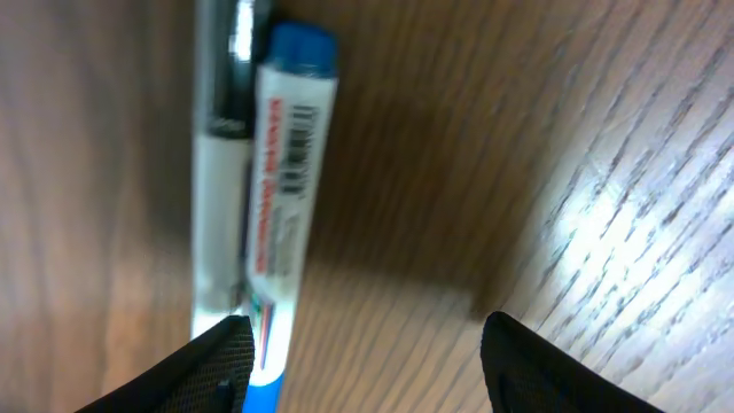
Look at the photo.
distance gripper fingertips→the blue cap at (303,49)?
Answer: 3 in.
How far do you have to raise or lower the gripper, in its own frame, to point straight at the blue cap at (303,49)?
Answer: Up 3 in.
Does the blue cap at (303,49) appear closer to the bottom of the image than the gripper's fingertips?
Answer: No.
